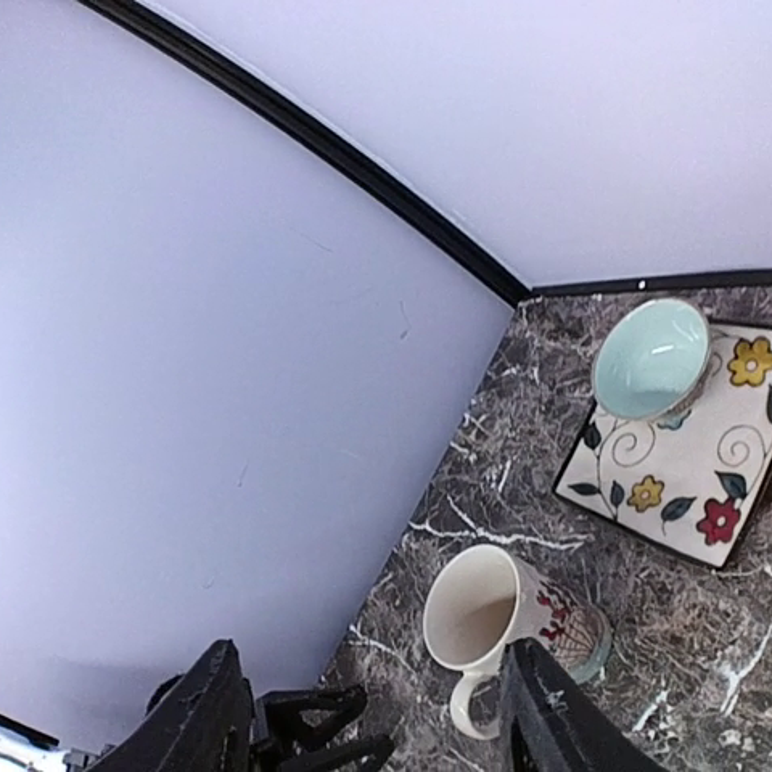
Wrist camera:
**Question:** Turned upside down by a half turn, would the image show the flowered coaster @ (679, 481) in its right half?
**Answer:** no

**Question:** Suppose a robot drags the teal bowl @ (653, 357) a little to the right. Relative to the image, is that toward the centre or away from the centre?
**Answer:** away from the centre

